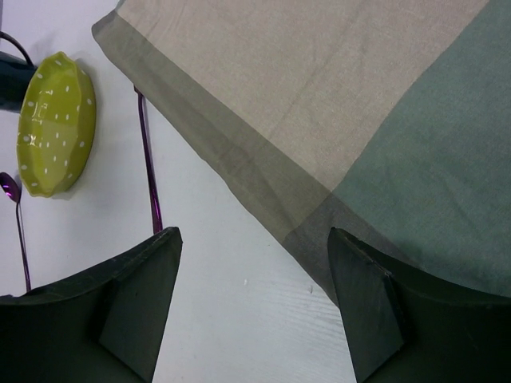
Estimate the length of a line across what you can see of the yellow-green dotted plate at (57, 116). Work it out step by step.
Actual size ~ 18.5 cm
Opposite edges: (49, 195), (64, 53)
Size in the image = sqrt((64 - 49)**2 + (195 - 53)**2) = 143 px
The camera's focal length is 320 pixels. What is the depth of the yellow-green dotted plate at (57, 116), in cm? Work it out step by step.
Depth = focal length * actual size / size in the image = 320 * 18.5 / 143 = 41.4 cm
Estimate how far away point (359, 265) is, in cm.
10.1
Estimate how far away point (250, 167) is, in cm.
23.1
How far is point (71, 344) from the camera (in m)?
0.063
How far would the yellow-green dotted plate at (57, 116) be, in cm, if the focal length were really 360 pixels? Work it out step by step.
Depth = focal length * actual size / size in the image = 360 * 18.5 / 143 = 46.6 cm
